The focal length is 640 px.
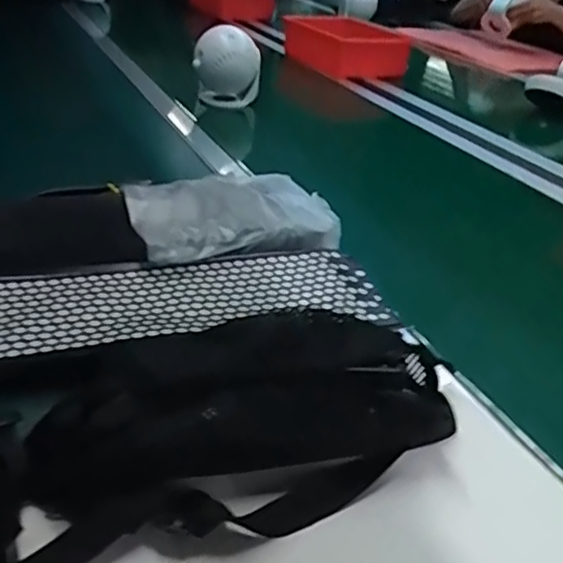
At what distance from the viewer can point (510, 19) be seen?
177.7cm

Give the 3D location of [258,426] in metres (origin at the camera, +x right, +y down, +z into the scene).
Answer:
(-0.015, 0.094, 0.411)

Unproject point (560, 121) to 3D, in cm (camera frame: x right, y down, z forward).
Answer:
(54.7, -31.3, 128.8)

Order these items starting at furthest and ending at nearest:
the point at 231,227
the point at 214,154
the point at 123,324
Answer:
the point at 214,154, the point at 231,227, the point at 123,324

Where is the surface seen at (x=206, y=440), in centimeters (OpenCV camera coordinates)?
(-4.7, 10.0, 39.9)

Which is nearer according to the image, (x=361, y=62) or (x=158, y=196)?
(x=158, y=196)

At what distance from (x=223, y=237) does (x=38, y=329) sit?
190 millimetres

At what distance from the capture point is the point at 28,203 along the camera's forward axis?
2.279 feet

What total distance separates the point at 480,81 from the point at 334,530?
5.670 feet

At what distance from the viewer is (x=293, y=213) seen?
26.11 inches

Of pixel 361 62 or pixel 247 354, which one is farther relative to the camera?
pixel 361 62

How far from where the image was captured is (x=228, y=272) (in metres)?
0.60

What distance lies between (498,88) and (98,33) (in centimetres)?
119.1

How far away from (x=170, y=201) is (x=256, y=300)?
6.28 inches

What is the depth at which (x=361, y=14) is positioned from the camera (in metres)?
1.88

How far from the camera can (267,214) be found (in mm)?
646

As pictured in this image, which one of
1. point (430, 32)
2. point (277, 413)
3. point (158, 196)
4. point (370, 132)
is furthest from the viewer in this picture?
point (430, 32)

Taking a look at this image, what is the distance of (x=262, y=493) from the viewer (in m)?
0.41

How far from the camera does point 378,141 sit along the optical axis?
4.462 ft

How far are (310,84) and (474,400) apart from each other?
1046 mm

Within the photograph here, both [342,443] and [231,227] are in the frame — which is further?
[231,227]

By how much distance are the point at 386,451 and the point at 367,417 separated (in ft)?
0.09

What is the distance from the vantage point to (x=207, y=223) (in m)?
0.60
